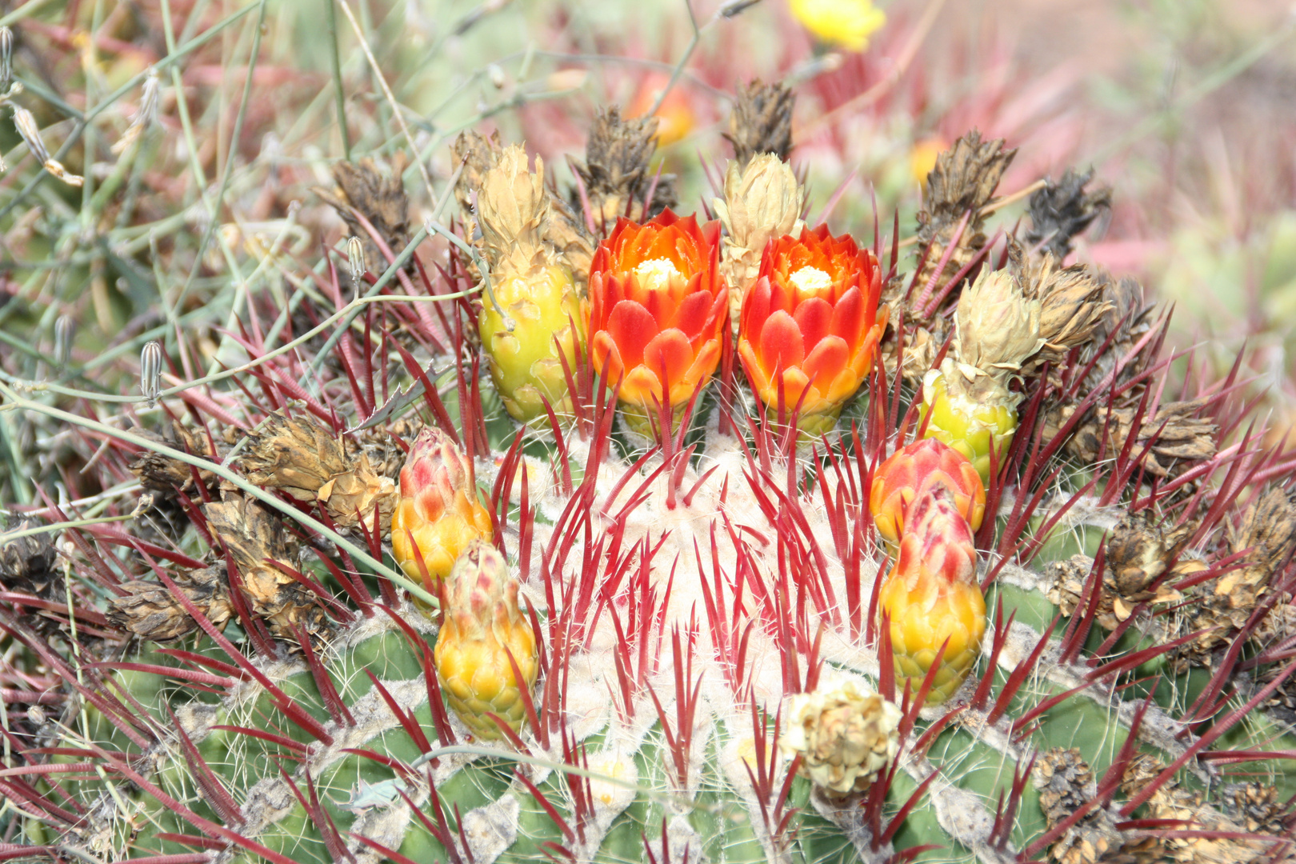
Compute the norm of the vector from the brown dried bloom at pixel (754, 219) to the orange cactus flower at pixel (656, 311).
3.8 centimetres
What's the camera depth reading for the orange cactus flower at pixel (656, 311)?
Close to 28.4 centimetres.
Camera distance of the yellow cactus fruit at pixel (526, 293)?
About 29.9 centimetres.
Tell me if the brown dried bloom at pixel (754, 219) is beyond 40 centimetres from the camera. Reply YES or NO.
NO
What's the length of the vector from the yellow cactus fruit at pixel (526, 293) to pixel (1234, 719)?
My estimate is 17.8 centimetres.
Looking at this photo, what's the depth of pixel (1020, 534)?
28.8 centimetres or so.
